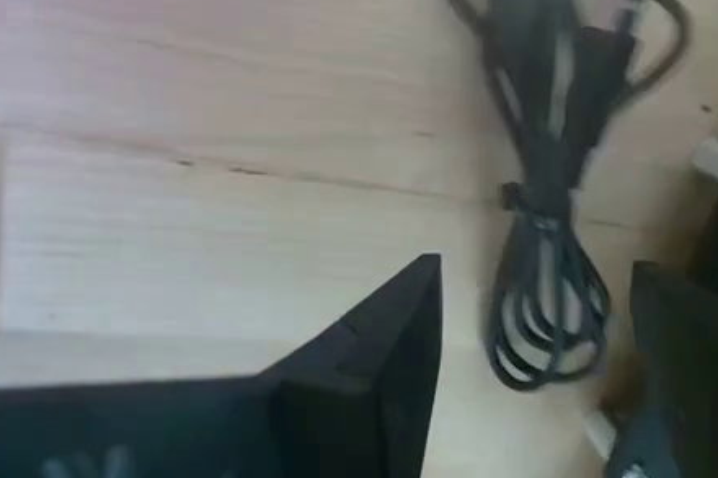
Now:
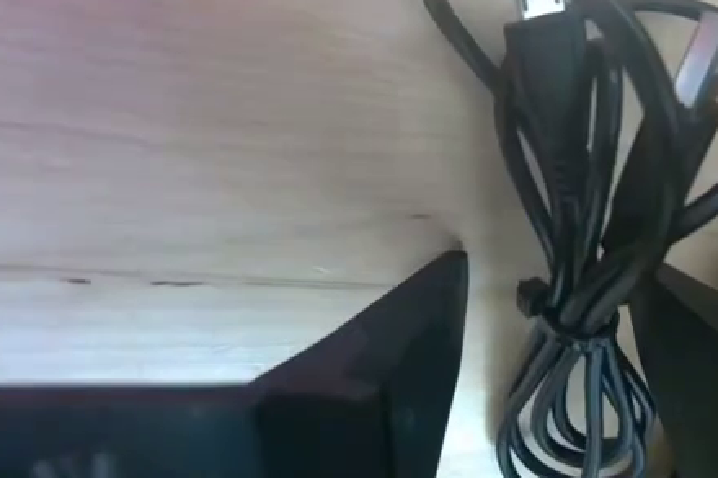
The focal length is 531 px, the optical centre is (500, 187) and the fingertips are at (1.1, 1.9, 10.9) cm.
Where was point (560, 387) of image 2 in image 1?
[531, 276]
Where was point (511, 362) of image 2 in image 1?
[493, 257]
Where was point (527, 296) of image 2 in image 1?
[505, 192]
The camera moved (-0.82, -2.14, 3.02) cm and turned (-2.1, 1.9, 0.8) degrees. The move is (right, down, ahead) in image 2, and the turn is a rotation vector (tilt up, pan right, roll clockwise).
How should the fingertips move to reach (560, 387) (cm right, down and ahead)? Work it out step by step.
Match in image 1: (531, 276)
Lens distortion: small
With the camera's turn undone = (531, 276) rotated by (2.1, -1.9, -0.8) degrees = (514, 256)
Parallax in y = 256 − 387 = -131 px
Pixels from centre = 256 − 187 = 69 px
Depth = (focal length × move down − pixels from centre × move ahead) / parallax = (531 × (-2.14) − 69 × 3.02) / (-131) = (-1136.34 − 208.38) / (-131) = -1344.72 / (-131) = 10.3 cm
Right of the camera = (x − centre x) × depth / focal length = (560 − 500) × 10.3 / 531 = 1.2 cm
Down from the camera = (y − centre y) × depth / focal length = (387 − 187) × 10.3 / 531 = 3.9 cm
From the fingertips = (right, down, depth) − fingertips = (1.2, 3.9, 10.3) − (1.1, 1.9, 10.9) = (0.1, 2.0, -0.6) cm
Between the fingers? maybe
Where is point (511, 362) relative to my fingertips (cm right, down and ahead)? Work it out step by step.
Match in image 1: (493, 257)
Lens distortion: small
With the camera's turn undone = (493, 257) rotated by (2.1, -1.9, -0.8) degrees = (476, 238)
Parallax in y = 238 − 362 = -124 px
Pixels from centre = 238 − 187 = 51 px
Depth = (focal length × move down − pixels from centre × move ahead) / parallax = (531 × (-2.14) − 51 × 3.02) / (-124) = (-1136.34 − 154.02) / (-124) = -1290.36 / (-124) = 10.4 cm
Right of the camera = (x − centre x) × depth / focal length = (511 − 500) × 10.4 / 531 = 0.2 cm
Down from the camera = (y − centre y) × depth / focal length = (362 − 187) × 10.4 / 531 = 3.4 cm
From the fingertips = (right, down, depth) − fingertips = (0.2, 3.4, 10.4) − (1.1, 1.9, 10.9) = (-0.9, 1.5, -0.5) cm
Between the fingers? maybe
